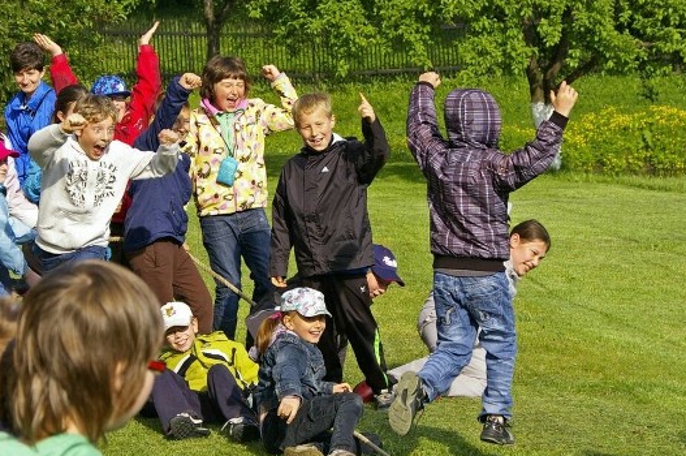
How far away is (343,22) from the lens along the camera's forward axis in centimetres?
2452

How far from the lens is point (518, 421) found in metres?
9.51

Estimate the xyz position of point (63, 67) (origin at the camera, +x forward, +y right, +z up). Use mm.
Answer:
(10714, -2011, 1155)

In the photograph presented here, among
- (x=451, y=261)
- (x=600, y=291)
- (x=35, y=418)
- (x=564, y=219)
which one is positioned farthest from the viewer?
(x=564, y=219)

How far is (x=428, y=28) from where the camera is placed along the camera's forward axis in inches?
977

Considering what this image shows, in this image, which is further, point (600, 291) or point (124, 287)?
point (600, 291)

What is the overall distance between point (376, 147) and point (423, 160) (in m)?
0.62

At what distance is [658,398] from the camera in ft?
35.5

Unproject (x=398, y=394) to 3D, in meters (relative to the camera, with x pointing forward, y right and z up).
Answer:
(7.51, 0.28, -0.84)

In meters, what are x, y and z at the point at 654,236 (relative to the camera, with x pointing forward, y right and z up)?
(18.80, 3.96, -0.11)

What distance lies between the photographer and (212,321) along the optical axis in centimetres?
1040

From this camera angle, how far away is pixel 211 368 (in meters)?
9.02

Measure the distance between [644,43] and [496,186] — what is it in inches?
689

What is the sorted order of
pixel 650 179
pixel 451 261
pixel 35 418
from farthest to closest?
pixel 650 179 > pixel 451 261 > pixel 35 418

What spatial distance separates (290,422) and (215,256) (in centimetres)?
269

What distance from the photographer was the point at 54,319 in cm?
271

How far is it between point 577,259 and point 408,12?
8489mm

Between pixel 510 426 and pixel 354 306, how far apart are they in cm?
120

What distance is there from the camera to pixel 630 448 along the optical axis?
8.80 m

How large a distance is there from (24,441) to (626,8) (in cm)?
2298

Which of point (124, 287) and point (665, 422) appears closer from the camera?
point (124, 287)

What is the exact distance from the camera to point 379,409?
9.59 metres

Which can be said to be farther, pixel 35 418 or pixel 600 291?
pixel 600 291
